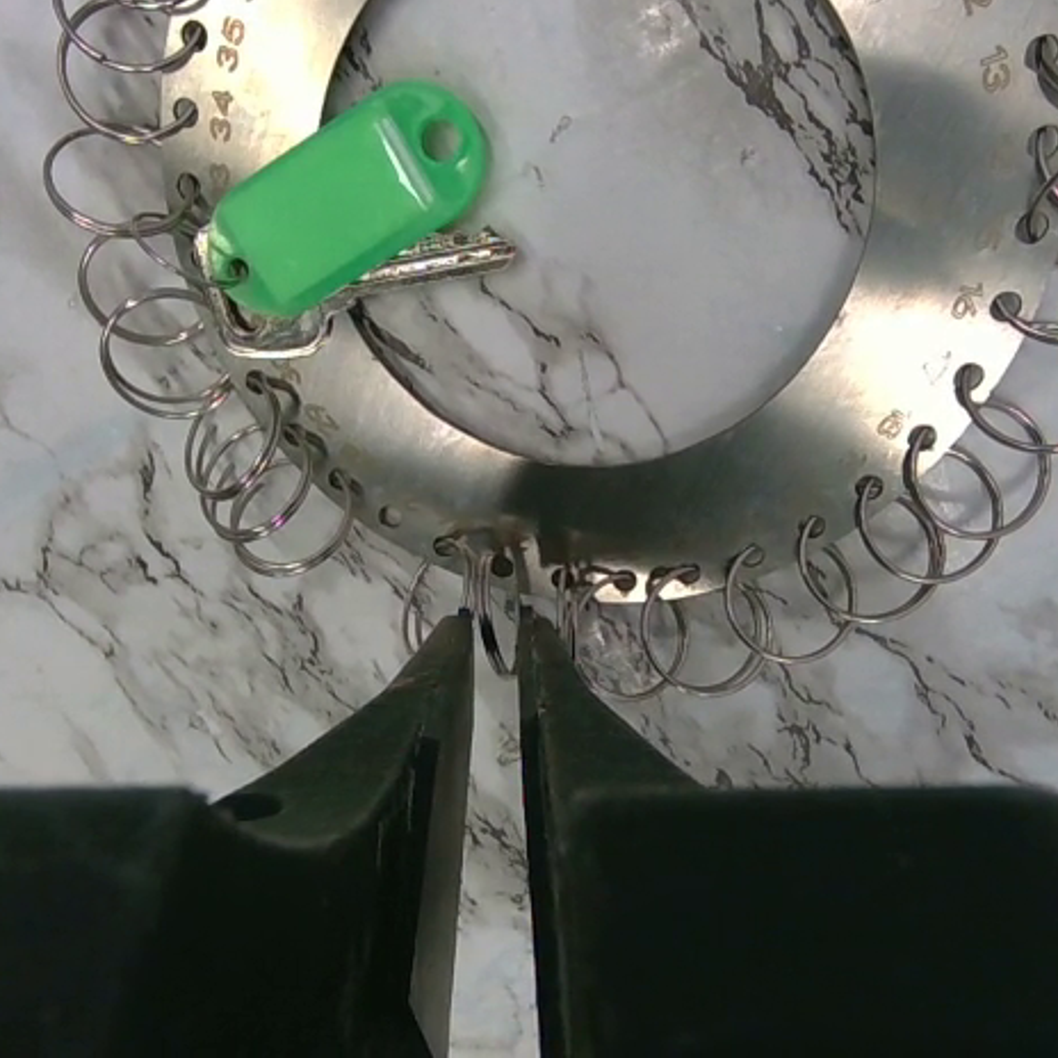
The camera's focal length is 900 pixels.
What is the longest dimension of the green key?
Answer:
About 4.9 centimeters.
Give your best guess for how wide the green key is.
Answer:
About 2.1 centimeters.
